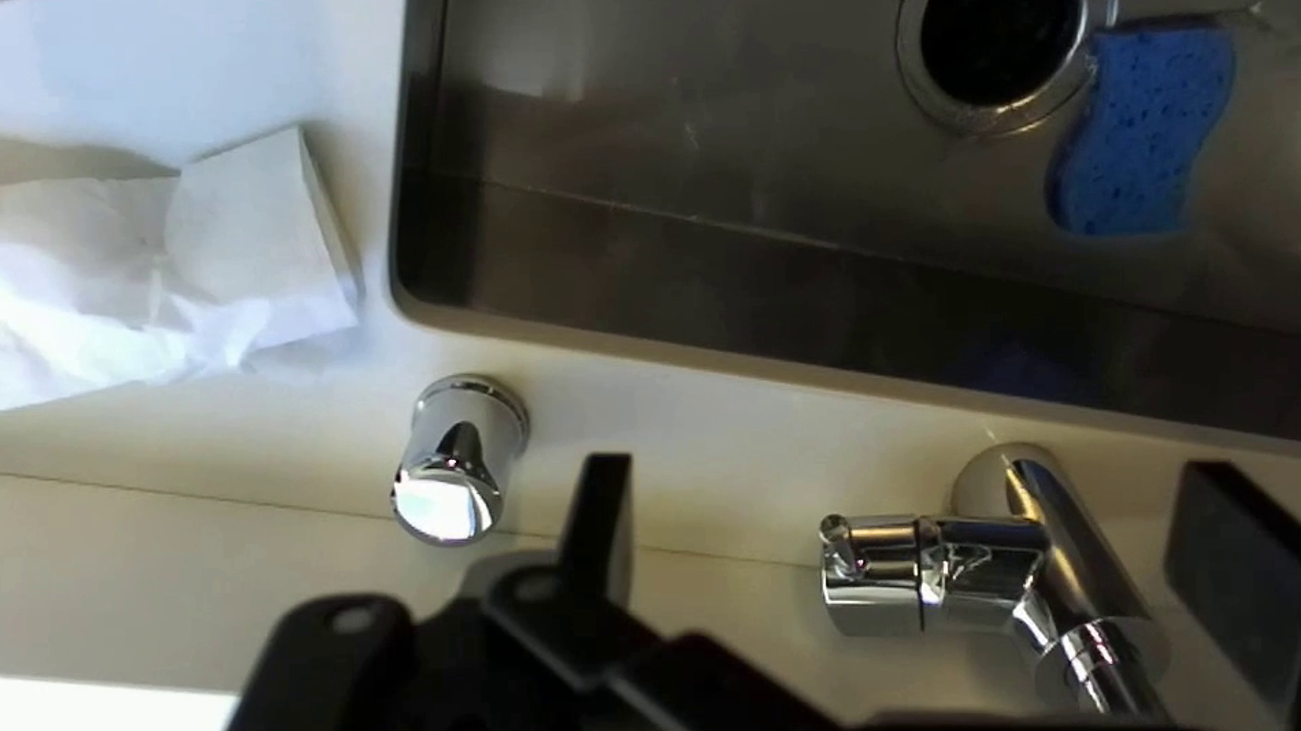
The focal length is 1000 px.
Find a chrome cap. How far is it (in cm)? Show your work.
Position in the image: (459, 460)
Endpoints: (437, 546), (484, 377)
Size in pixels = √((484 − 437)² + (546 − 377)²) = 175 px
Real size ≈ 7.0 cm
Distance from the camera = focal length × real size ÷ size in pixels = 1000 × 7.0 ÷ 175 = 40.0 cm
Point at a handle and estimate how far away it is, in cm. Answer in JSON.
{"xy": [847, 553], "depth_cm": 38.8}
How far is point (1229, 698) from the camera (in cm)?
47.0
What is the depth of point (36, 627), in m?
0.356
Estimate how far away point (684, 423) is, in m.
0.429
